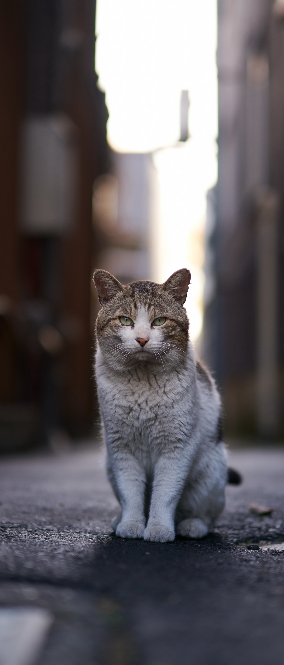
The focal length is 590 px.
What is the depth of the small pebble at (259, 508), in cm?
303.9
